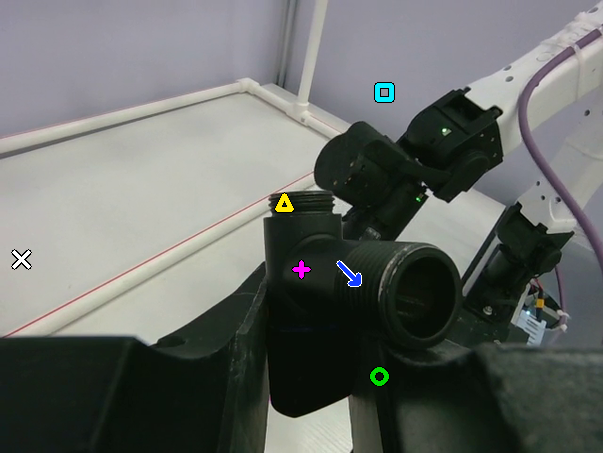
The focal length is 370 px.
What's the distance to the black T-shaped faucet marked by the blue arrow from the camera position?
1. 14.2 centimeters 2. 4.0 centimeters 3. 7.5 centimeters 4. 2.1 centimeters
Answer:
3
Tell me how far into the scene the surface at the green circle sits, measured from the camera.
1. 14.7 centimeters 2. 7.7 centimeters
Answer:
2
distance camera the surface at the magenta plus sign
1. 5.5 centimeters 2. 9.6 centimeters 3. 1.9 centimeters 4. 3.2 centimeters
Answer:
2
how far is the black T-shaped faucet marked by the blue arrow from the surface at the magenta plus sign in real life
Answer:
2.4 centimeters.
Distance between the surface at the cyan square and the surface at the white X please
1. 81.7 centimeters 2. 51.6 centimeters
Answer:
1
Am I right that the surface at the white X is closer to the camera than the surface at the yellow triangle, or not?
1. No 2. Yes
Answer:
1
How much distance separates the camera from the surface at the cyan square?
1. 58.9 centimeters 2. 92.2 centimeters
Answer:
2
